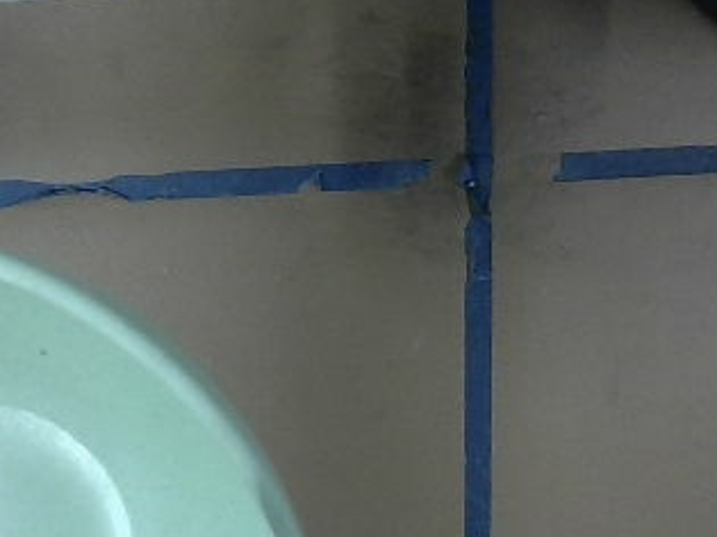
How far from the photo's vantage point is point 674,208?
1.283ft

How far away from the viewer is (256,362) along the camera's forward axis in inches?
15.45

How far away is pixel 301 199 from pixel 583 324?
0.375 ft

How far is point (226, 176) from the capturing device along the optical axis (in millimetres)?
376

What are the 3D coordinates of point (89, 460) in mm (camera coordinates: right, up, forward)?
(-49, -35, 189)

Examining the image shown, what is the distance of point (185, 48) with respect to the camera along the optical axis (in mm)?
365

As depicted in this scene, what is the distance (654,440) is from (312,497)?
13.1 cm

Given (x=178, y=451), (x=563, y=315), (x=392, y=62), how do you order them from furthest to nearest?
(x=563, y=315) > (x=392, y=62) > (x=178, y=451)

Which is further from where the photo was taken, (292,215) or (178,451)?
(292,215)

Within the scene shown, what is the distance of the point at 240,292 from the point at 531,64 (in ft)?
0.43

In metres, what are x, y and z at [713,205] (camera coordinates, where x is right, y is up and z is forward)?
(0.126, 0.022, 0.392)

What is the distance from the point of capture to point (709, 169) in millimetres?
388

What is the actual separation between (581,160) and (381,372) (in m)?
0.10

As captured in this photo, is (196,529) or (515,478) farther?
(515,478)

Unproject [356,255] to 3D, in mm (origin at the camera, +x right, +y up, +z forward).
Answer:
(-1, 5, 386)

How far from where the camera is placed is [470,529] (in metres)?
0.41

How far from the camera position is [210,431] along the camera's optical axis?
160 millimetres

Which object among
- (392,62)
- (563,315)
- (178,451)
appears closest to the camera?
(178,451)

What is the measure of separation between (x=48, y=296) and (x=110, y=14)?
9.24 inches

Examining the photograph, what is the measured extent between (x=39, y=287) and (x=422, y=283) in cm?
25.3

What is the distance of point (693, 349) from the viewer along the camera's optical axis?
15.91 inches

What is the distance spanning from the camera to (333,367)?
0.40 m
